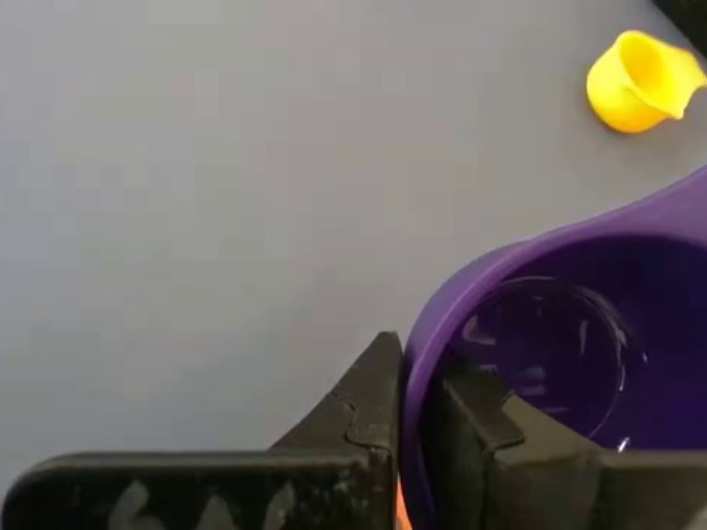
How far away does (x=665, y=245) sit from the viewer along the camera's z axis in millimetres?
101

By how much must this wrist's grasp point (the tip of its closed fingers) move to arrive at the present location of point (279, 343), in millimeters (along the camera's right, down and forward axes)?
(-47, 16, 113)

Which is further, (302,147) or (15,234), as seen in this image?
(302,147)

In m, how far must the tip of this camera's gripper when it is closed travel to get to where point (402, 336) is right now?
0.137

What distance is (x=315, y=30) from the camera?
29.8 centimetres

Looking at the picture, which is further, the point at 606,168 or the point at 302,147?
the point at 606,168

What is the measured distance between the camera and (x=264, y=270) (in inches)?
9.13

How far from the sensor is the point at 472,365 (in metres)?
0.086

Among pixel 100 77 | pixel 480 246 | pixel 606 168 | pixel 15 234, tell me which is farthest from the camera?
pixel 606 168

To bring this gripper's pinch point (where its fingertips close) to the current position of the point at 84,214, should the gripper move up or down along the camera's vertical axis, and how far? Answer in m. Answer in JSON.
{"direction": "up", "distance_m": 0.043}

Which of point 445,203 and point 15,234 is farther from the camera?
point 445,203

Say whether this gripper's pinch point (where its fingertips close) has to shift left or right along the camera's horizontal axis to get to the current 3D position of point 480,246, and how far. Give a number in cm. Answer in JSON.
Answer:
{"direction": "right", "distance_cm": 6.4}

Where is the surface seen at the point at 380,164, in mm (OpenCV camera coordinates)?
(16, -59, 279)

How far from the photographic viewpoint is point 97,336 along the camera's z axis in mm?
197

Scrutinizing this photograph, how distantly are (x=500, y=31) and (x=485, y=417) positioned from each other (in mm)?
371

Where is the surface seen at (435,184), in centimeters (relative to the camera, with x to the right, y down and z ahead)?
(4.9, -4.8, 28.8)

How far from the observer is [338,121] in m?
0.279

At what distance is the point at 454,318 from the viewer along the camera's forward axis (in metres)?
0.083

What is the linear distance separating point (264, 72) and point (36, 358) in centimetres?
18.5

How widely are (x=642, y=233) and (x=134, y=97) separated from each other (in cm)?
23.5

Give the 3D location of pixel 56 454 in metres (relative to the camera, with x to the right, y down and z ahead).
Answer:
(-0.111, 0.071, 0.179)

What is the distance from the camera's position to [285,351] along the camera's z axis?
222 millimetres

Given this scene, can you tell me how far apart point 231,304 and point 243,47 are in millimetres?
152

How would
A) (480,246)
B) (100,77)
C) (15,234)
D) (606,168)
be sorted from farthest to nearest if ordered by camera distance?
(606,168), (480,246), (100,77), (15,234)

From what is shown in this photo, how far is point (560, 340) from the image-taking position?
12.5cm

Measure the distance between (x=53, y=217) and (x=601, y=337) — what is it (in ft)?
0.708

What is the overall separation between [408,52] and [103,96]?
0.625 ft
